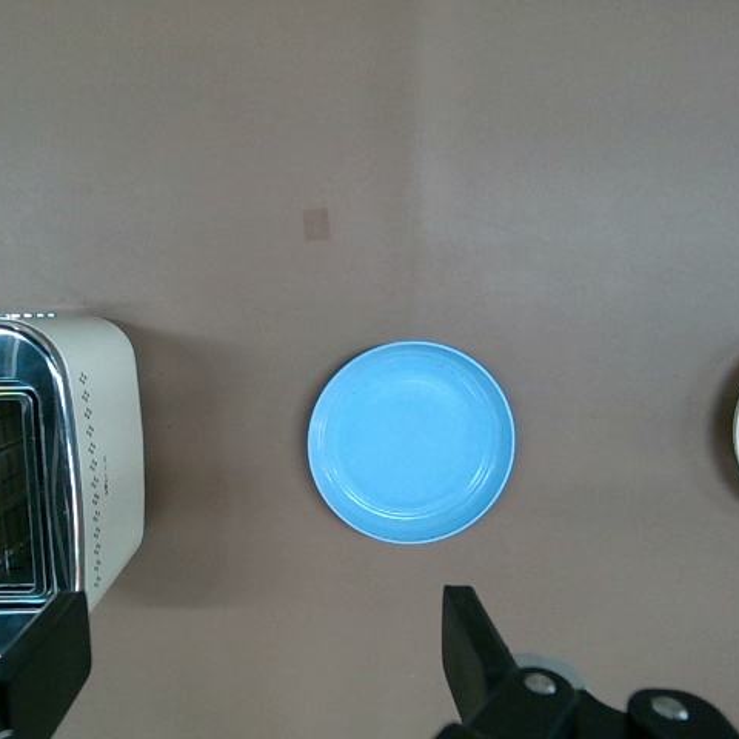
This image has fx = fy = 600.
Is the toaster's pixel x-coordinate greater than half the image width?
no
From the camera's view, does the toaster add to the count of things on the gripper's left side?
yes
